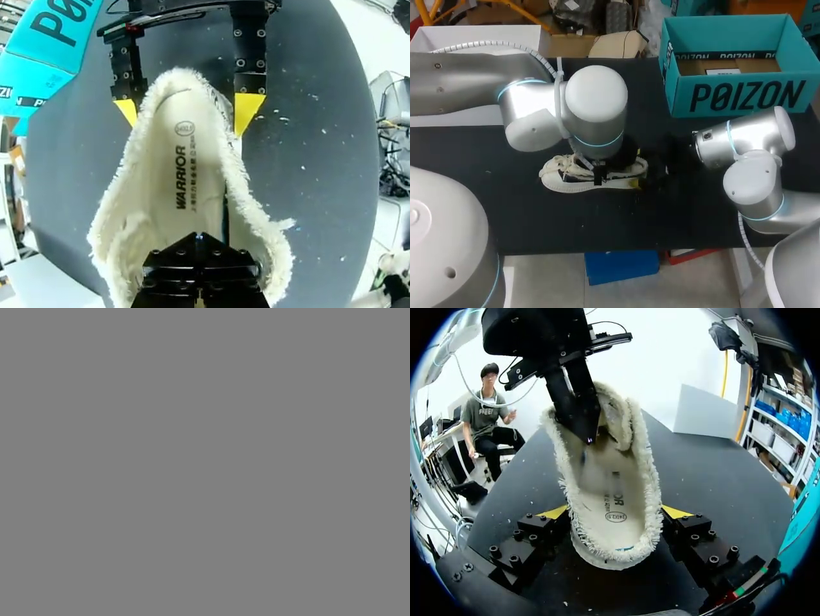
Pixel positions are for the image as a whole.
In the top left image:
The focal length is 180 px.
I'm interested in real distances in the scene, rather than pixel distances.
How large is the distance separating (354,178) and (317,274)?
0.325 ft

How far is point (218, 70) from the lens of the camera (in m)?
0.161

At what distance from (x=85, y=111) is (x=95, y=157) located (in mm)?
75

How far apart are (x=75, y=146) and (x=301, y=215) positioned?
0.296 meters

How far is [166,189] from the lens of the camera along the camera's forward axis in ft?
0.424

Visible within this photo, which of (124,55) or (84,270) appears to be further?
(84,270)

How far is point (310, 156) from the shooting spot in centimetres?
13.5

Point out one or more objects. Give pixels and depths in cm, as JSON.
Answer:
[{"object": "insole", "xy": [189, 165], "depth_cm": 13.2}, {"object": "shoe", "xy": [185, 215], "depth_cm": 12.7}]

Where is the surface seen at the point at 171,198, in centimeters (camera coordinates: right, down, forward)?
(-2.4, 3.3, 12.8)

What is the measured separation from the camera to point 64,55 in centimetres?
19.5

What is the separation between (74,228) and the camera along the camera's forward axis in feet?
0.720

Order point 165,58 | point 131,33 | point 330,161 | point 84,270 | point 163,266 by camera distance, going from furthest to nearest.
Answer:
1. point 84,270
2. point 165,58
3. point 330,161
4. point 131,33
5. point 163,266

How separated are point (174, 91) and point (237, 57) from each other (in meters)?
0.057

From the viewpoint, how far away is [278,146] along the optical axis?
143 millimetres

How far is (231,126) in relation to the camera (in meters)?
0.126

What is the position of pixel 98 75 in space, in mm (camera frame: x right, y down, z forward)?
(-153, -118, 212)

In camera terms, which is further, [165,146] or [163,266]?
[165,146]

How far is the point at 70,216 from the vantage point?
0.728 feet
